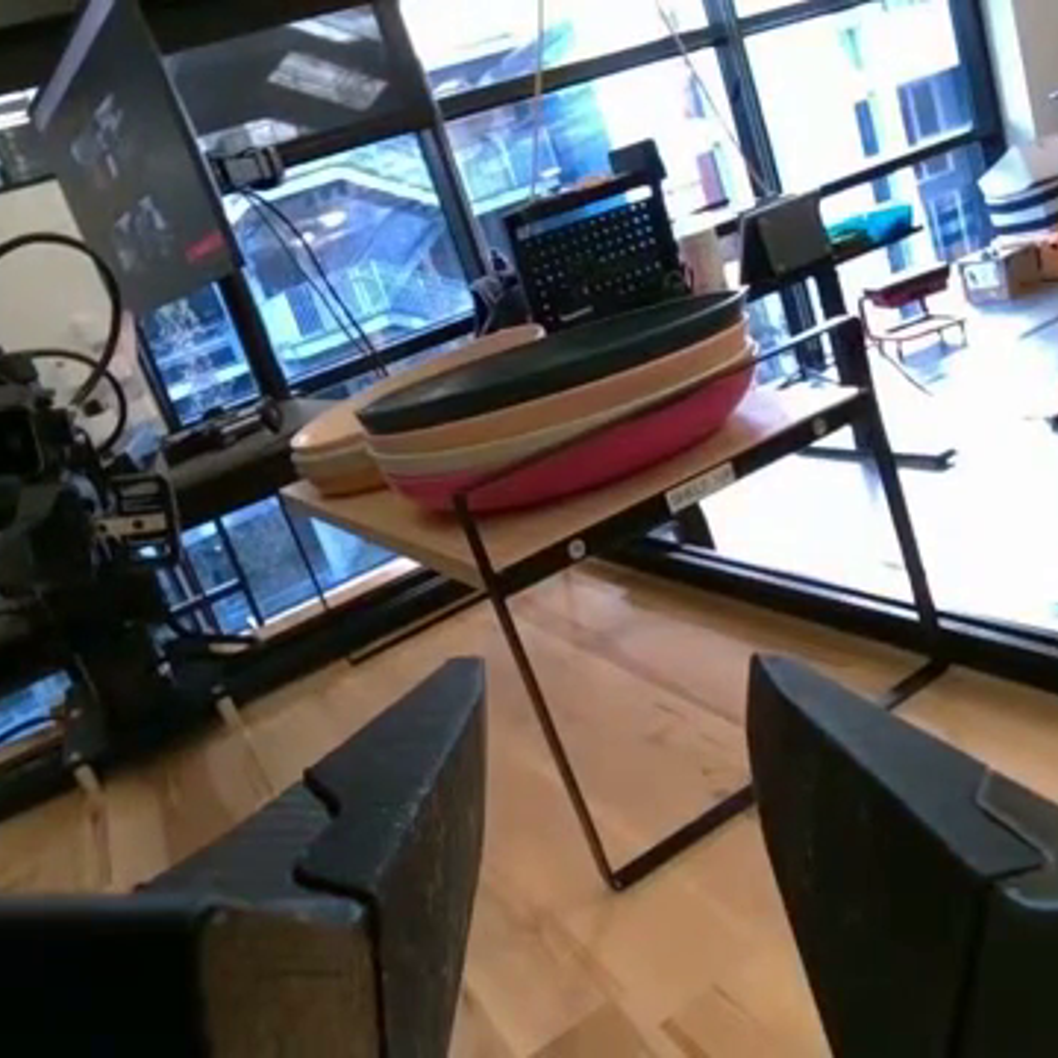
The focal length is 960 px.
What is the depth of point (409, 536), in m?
0.455
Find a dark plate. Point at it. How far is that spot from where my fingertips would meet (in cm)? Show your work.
Where the fingertips would meet: at (623, 693), depth ≈ 10.9 cm
Dark plate: at (680, 318), depth ≈ 39.8 cm
Forward = object depth - fingertip depth = 39.8 - 10.9 = 28.9 cm
Right of the fingertips ≈ 5.2 cm
Down from the fingertips ≈ -10.7 cm
Straight-line distance = sqrt(forward^2 + right^2 + down^2) = sqrt(28.9^2 + 5.2^2 + (-10.7)^2) = 31.3 cm
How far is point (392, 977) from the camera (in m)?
0.063
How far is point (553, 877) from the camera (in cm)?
41.3
